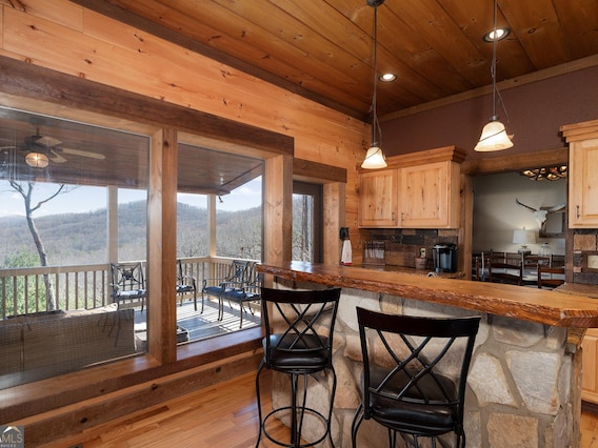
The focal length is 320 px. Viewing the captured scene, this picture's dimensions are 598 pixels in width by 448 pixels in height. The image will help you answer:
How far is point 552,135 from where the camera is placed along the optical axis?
3256 millimetres

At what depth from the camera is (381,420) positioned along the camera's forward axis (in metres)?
1.28

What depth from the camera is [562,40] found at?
2788 mm

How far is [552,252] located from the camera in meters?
7.19

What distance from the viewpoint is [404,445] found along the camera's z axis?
164cm

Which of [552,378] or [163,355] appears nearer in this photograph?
[552,378]

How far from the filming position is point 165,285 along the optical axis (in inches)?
102

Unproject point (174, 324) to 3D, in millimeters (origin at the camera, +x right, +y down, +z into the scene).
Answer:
(-1039, 836, 2657)

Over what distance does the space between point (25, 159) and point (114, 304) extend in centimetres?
121

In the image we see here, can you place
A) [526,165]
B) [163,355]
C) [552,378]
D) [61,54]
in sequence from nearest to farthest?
1. [552,378]
2. [61,54]
3. [163,355]
4. [526,165]

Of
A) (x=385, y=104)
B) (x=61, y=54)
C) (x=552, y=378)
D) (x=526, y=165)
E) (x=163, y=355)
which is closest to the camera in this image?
(x=552, y=378)

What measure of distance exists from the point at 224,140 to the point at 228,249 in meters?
1.28

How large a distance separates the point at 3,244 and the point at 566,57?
15.9 feet

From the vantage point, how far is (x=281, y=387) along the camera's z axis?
2.31 m

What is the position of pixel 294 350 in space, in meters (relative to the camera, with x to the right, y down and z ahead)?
(-0.03, 0.68, 1.72)

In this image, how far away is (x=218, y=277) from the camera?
3.67m

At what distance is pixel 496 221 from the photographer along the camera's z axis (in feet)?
26.5

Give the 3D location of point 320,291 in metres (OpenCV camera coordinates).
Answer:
(0.11, 0.36, 1.72)

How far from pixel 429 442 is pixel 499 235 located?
25.6ft

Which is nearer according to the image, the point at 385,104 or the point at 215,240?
the point at 215,240

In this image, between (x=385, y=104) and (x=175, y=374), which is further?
(x=385, y=104)

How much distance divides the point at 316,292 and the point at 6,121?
7.49 ft

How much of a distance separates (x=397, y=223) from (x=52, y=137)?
3.52 meters
